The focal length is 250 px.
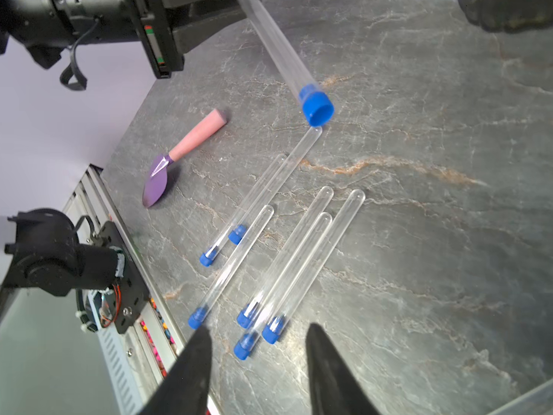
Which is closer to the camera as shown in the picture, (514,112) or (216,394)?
(514,112)

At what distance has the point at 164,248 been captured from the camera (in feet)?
1.211

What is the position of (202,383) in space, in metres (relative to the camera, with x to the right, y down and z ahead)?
(-0.026, 0.057, 0.088)

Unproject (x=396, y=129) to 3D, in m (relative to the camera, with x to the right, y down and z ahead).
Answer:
(0.115, -0.071, 0.253)

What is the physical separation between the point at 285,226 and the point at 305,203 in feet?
0.107

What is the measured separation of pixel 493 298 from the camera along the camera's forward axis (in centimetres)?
19.1

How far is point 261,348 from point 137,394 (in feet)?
0.642

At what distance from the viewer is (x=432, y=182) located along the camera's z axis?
0.747 feet

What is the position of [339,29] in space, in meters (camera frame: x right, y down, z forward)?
(0.078, -0.210, 0.321)

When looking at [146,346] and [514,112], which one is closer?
[514,112]

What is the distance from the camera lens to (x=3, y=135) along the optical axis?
450 mm

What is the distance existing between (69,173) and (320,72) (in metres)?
0.599

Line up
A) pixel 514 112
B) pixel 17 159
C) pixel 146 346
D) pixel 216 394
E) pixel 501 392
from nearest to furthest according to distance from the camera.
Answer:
1. pixel 501 392
2. pixel 514 112
3. pixel 216 394
4. pixel 146 346
5. pixel 17 159

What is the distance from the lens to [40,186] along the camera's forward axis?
0.533 meters

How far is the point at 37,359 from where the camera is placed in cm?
45.7

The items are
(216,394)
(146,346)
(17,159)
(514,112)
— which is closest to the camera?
(514,112)

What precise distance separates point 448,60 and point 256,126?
0.704 ft

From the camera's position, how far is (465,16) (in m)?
0.241

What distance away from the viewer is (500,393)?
17.8cm

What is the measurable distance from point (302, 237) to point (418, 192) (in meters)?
0.110

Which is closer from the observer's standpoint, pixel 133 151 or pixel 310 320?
pixel 310 320

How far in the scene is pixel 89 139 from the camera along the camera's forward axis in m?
0.543

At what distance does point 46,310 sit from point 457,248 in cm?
69.3
